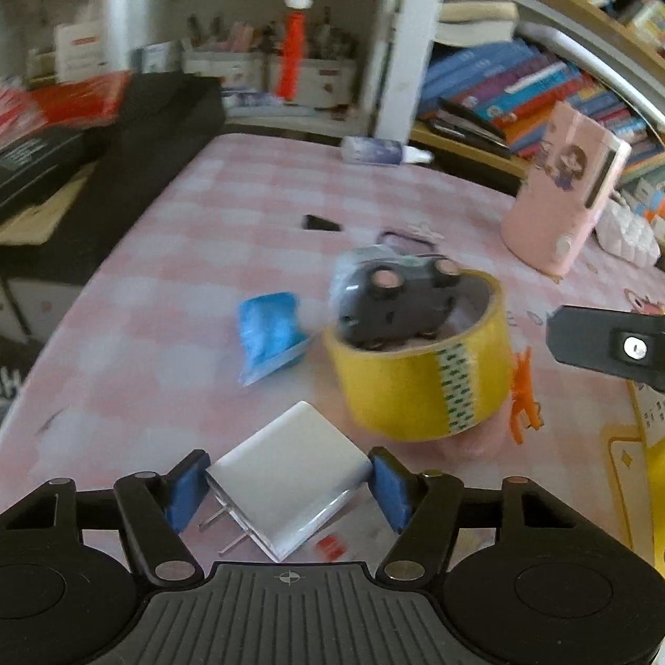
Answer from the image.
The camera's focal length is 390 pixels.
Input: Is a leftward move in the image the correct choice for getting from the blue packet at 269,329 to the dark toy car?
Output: no
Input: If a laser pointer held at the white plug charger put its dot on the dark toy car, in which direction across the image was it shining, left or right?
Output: right
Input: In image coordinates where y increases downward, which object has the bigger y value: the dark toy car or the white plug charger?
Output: the white plug charger
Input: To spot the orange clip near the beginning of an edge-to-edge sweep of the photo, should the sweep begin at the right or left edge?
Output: right
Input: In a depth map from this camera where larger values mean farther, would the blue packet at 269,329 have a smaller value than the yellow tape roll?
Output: no
